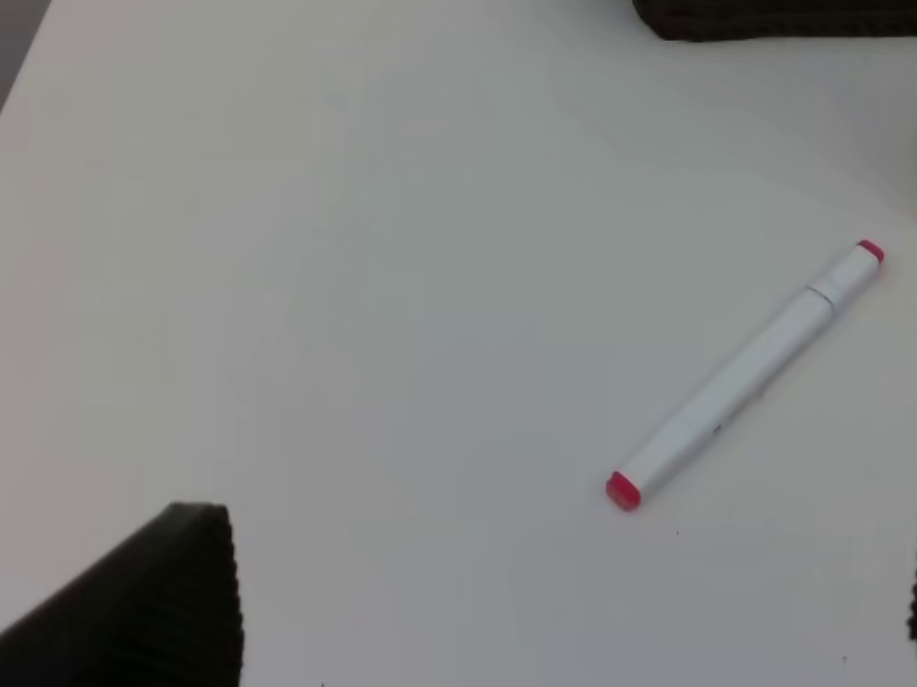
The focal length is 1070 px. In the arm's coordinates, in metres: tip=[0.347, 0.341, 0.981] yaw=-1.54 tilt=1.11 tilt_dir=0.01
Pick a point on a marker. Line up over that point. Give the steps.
Marker: at (746, 373)
Going straight down, the gripper lands: below the picture
Error right in the picture ≈ 0.075 m
Error up in the picture ≈ 0.162 m
Picture right, in the arm's axes = (cos(yaw), sin(yaw)) = (cos(-1.54), sin(-1.54)) = (0.031, -1.000)
Picture up, in the arm's axes = (-sin(yaw), cos(yaw)) = (1.000, 0.031)
Move = error right × picture right + error up × picture up = 0.075 × (0.031, -1.000) + 0.162 × (1.000, 0.031) = (0.164, -0.070) m
Goal = tip + move = (0.347, 0.341) + (0.164, -0.070) = (0.511, 0.271) m
Distance to move = √(0.164² + (-0.070)²) = 0.178 m
Lined up to begin with (within 0.02 m)? 0.178 ≥ 0.02, so no
